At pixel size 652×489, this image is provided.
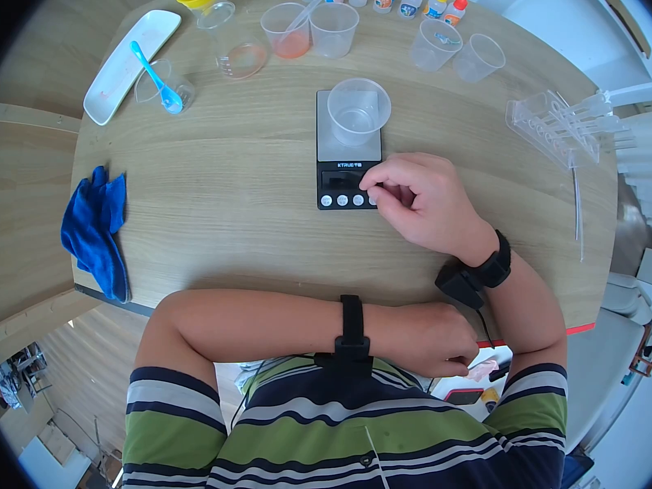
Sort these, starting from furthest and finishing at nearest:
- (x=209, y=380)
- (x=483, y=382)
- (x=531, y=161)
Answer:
(x=483, y=382), (x=531, y=161), (x=209, y=380)

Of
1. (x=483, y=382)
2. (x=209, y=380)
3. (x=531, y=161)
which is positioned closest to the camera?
(x=209, y=380)

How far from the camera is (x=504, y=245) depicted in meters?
0.231

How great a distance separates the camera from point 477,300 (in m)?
0.261

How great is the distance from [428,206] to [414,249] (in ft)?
0.281

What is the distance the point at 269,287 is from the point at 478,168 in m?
0.302

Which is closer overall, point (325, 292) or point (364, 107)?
point (364, 107)

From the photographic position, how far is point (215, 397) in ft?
0.675

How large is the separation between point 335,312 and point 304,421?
0.135 meters

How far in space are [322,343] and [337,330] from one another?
20 millimetres

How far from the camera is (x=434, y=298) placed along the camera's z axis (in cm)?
29.7

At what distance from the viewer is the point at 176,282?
291 millimetres

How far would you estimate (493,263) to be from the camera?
8.89 inches

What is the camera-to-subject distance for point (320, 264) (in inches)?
11.42

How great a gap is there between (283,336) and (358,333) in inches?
2.92

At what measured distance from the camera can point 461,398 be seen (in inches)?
25.68

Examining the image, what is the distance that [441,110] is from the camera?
259mm

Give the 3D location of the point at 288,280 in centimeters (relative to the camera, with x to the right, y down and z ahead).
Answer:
(-4.5, 4.2, 29.4)

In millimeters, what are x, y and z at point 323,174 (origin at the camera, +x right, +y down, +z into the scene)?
(-3, -74, 261)

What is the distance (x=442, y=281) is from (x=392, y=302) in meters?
0.067

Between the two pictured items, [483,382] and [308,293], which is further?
[483,382]

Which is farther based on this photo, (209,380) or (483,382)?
(483,382)

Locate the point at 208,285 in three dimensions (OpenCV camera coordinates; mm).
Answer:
(-151, 52, 293)
